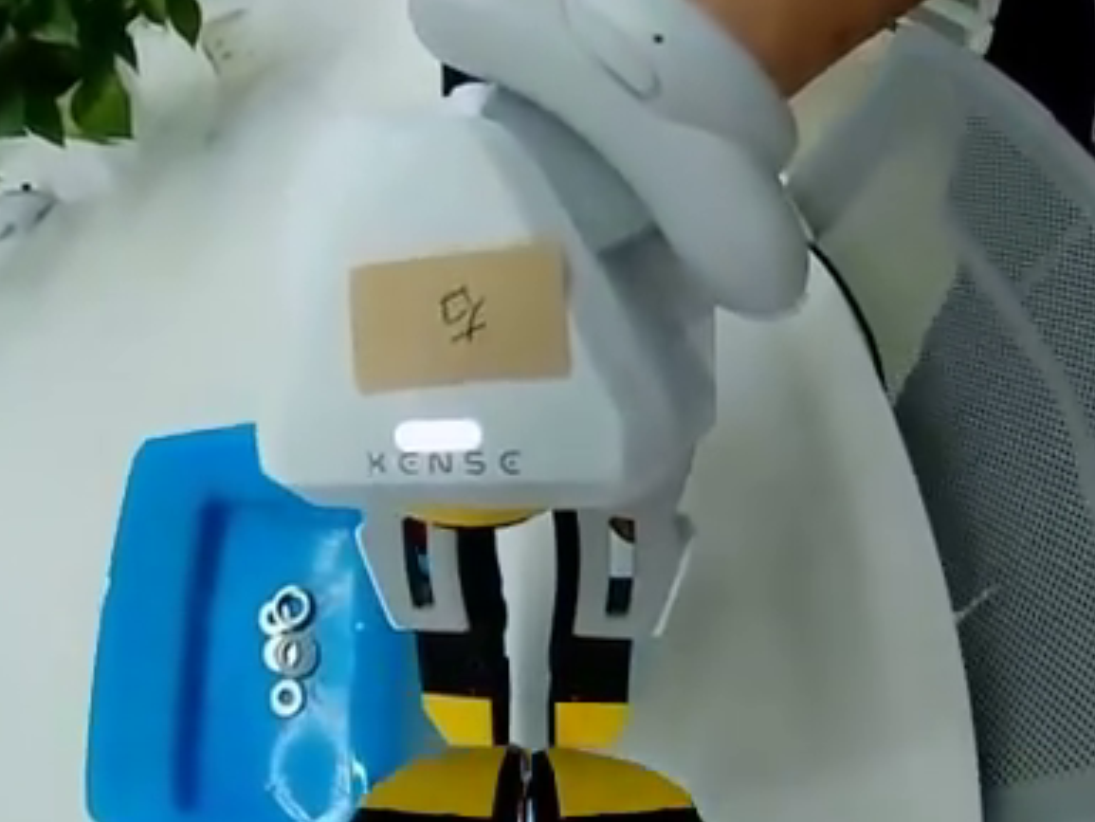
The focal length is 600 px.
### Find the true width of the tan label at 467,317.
About 1.5 cm.

